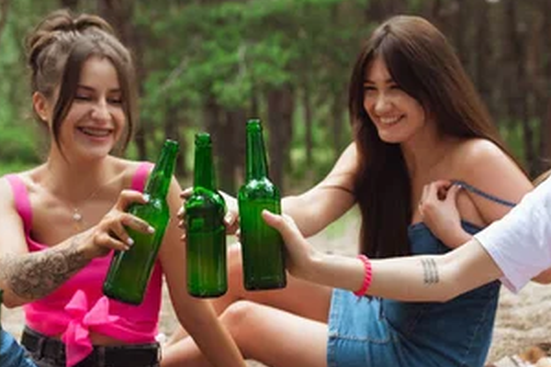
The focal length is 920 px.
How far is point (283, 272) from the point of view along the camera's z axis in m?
2.82

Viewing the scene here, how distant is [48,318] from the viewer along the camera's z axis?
3336 millimetres

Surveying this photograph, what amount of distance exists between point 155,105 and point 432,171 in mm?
8048

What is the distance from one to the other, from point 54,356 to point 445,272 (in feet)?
4.78

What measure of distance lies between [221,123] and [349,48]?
2.70 meters

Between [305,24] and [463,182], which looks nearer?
[463,182]

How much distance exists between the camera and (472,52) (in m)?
20.3

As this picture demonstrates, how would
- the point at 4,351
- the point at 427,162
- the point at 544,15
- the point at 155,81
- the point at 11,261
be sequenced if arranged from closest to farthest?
the point at 4,351 → the point at 11,261 → the point at 427,162 → the point at 155,81 → the point at 544,15

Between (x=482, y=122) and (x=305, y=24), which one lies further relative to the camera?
(x=305, y=24)

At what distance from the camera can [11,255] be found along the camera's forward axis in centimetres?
301

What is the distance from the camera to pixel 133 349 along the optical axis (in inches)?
131

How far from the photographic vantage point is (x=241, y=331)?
3818mm

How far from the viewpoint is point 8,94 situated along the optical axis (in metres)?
24.3

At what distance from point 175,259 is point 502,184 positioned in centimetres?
124

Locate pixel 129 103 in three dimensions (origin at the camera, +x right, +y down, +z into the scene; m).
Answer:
(-0.53, -0.29, 3.35)

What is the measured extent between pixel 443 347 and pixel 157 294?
110 centimetres

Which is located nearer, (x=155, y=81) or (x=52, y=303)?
(x=52, y=303)

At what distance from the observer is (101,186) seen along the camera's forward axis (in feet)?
11.2

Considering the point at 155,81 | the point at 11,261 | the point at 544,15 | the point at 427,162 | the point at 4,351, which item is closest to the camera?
the point at 4,351

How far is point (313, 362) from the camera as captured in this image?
145 inches

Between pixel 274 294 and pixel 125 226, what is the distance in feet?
5.41

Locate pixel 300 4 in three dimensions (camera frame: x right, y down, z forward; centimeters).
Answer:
(29, -208, 1082)

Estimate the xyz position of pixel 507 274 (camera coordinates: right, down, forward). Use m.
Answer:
(0.71, 0.28, 2.79)
